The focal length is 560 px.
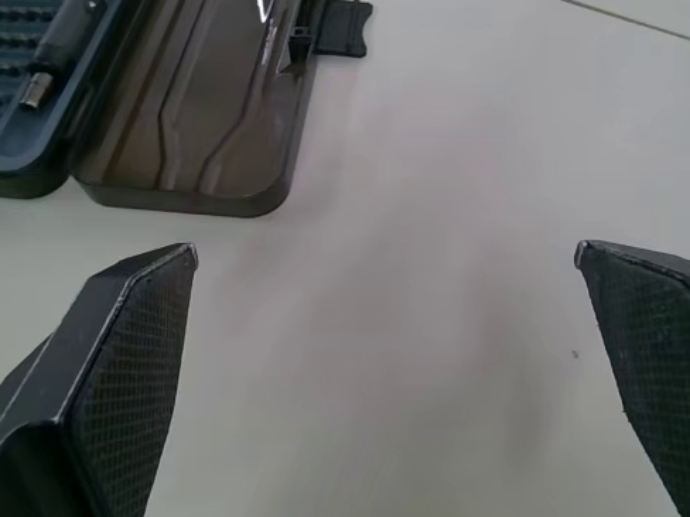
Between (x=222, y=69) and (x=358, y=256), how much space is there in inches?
3.81

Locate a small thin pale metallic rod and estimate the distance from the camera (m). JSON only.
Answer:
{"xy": [37, 91], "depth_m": 0.191}

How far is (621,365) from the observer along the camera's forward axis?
9.3cm

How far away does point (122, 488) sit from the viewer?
6.7 centimetres

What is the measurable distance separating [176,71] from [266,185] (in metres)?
0.072

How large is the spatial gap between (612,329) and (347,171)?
12.0 centimetres

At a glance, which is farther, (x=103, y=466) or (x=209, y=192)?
(x=209, y=192)

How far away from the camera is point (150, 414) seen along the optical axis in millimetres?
76

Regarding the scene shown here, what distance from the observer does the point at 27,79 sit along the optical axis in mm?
196

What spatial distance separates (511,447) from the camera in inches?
5.14

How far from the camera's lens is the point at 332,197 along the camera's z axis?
19.3 cm

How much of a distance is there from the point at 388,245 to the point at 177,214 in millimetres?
75

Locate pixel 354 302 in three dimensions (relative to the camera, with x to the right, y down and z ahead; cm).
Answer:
(0.3, 1.3, 16.7)

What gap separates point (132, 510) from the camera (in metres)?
0.070

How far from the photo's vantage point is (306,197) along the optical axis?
7.62 inches

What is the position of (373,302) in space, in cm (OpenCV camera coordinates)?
(0.8, 1.3, 16.6)

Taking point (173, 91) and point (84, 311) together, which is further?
point (173, 91)
